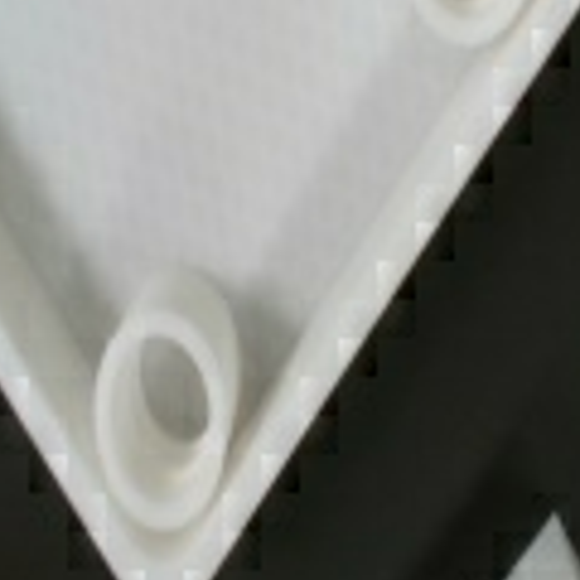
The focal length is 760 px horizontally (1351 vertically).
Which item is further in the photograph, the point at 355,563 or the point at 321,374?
the point at 355,563

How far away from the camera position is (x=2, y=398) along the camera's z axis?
0.738 feet

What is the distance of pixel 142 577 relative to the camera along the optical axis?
0.199 metres

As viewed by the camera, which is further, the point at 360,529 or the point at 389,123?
the point at 360,529

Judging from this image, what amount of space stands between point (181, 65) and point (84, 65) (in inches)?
1.01

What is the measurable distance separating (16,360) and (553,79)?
14.4 cm

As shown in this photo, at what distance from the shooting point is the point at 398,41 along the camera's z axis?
7.84 inches

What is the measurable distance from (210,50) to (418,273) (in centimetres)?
6.6

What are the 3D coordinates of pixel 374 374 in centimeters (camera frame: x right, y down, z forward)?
(2.4, 1.4, 21.6)

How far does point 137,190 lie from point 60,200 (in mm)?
21

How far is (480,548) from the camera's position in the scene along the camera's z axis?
0.221 m

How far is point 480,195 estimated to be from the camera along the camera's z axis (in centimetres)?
20.6

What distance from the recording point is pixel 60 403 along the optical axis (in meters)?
0.200

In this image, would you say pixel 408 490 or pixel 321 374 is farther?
pixel 408 490

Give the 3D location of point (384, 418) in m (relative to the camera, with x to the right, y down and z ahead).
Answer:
(0.027, 0.021, 0.217)

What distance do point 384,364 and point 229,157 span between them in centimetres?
5.4

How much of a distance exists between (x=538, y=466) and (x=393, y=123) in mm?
71

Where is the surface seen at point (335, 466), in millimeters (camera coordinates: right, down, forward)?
(13, 29, 221)

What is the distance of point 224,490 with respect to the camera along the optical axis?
0.643 feet

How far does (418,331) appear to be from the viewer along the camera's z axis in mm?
213

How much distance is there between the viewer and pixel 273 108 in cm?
20.5
